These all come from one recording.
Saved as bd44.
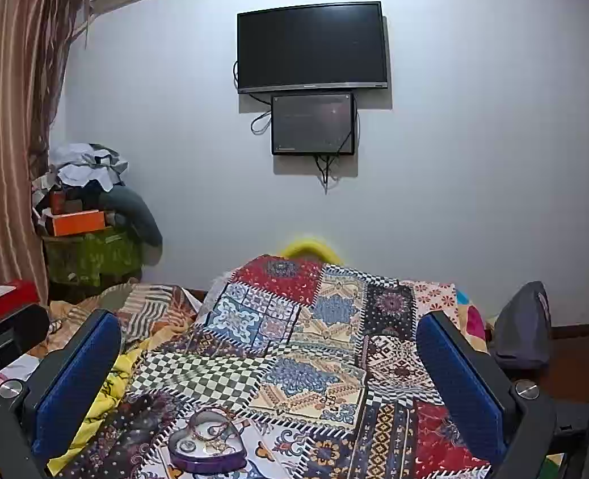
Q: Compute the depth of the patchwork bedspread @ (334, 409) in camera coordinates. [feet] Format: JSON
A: {"value_ft": 1.6}
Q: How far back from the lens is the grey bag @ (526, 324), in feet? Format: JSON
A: {"value_ft": 4.5}
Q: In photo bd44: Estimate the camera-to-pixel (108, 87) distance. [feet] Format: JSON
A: {"value_ft": 6.0}
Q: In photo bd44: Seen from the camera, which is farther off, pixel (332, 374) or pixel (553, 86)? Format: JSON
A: {"value": "pixel (553, 86)"}
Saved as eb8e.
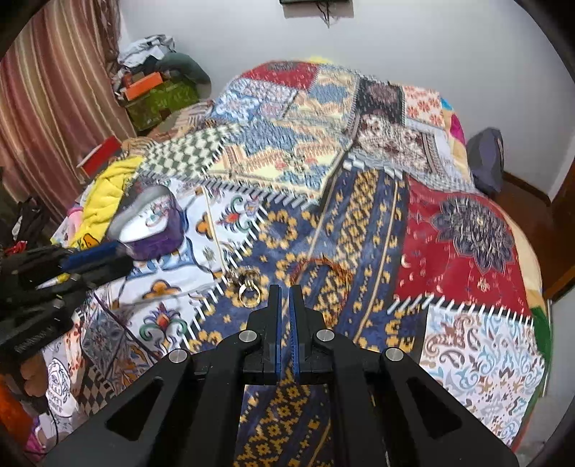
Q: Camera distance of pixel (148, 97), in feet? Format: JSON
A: {"value_ft": 3.6}
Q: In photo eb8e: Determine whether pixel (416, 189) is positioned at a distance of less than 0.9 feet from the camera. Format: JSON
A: {"value": true}
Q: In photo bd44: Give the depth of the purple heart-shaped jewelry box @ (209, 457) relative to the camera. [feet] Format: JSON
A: {"value_ft": 1.2}
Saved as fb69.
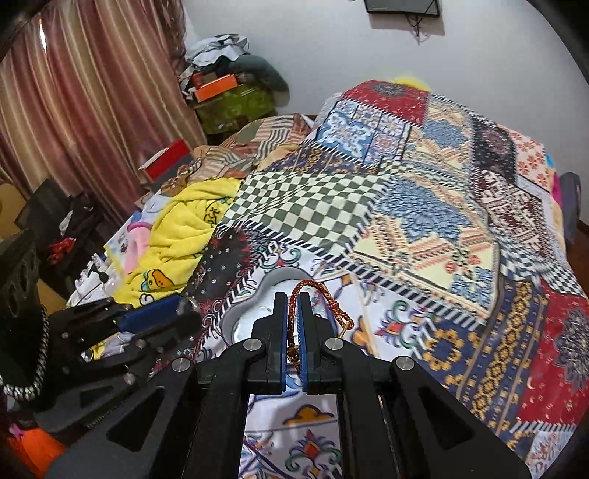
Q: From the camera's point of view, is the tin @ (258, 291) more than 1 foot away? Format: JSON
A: {"value": false}
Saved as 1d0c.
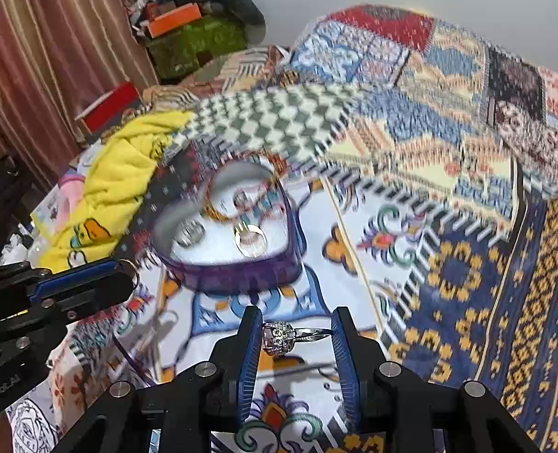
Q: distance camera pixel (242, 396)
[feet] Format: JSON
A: {"value_ft": 0.2}
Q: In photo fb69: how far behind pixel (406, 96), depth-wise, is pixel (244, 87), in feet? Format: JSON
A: {"value_ft": 2.5}
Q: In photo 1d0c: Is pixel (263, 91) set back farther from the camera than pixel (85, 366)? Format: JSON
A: {"value": true}
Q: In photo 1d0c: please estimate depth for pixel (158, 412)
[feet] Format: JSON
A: {"value_ft": 0.2}
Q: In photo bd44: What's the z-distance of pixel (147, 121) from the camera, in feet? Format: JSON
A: {"value_ft": 6.0}
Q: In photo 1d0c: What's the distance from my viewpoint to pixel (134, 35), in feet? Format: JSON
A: {"value_ft": 4.1}
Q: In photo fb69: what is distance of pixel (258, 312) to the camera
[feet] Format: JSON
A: {"value_ft": 0.7}
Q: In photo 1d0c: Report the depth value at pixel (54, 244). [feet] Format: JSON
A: {"value_ft": 1.3}
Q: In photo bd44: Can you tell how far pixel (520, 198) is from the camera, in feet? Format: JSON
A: {"value_ft": 4.8}
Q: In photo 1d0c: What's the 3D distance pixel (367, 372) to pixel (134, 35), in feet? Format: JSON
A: {"value_ft": 6.3}
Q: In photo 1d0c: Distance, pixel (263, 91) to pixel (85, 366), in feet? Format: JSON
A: {"value_ft": 1.3}
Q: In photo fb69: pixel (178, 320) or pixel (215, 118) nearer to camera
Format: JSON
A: {"value": "pixel (178, 320)"}
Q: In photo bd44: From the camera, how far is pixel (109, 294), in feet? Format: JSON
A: {"value_ft": 4.2}
